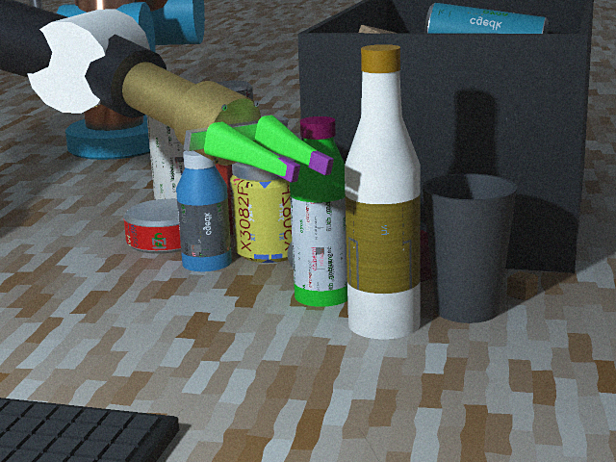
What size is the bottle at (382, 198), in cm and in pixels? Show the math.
True span ≈ 23.4 cm
Edge pixels: (382, 44), (382, 338)
Span in pixels = 338 − 44 = 294 px
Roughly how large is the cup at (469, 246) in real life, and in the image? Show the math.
True span ≈ 12.8 cm
Edge pixels: (469, 173), (469, 322)
Span in pixels = 322 − 173 = 149 px
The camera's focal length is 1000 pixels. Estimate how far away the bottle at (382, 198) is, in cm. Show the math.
Depth = focal length × true span / span in pixels = 1000 × 23.4 / 294 = 79.6 cm
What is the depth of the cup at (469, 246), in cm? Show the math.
Depth = focal length × true span / span in pixels = 1000 × 12.8 / 149 = 85.9 cm
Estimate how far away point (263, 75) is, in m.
1.956
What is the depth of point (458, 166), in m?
0.927
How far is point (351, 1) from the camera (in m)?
3.116
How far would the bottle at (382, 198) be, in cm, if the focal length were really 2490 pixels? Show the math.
Depth = focal length × true span / span in pixels = 2490 × 23.4 / 294 = 198.2 cm
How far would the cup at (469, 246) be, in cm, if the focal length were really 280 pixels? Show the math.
Depth = focal length × true span / span in pixels = 280 × 12.8 / 149 = 24.1 cm
